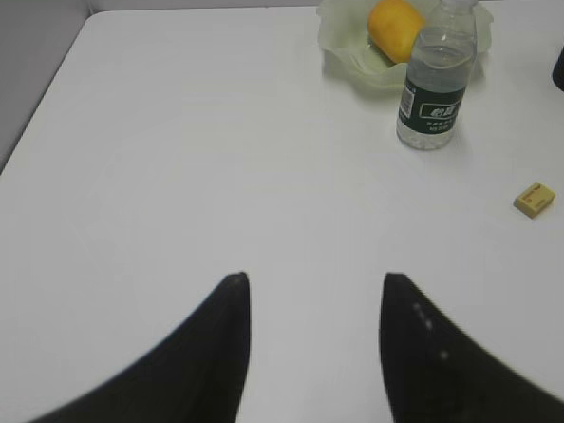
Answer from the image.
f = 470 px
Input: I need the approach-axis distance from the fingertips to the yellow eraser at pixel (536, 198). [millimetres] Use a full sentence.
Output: Counting only the direction the gripper points, the yellow eraser at pixel (536, 198) is ahead of the jaw tips by 300 mm.
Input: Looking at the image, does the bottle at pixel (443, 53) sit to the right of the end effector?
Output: Yes
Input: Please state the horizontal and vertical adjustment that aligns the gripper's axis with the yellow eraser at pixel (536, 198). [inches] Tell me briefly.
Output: Shift 8.2 in right and 3.6 in down.
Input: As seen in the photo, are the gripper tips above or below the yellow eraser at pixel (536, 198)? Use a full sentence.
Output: In the photo, the gripper tips are below the yellow eraser at pixel (536, 198).
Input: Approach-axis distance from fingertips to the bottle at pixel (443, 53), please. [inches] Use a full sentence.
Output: Looking down the gripper's axis, the fingertips are behind the bottle at pixel (443, 53) by 12.8 in.
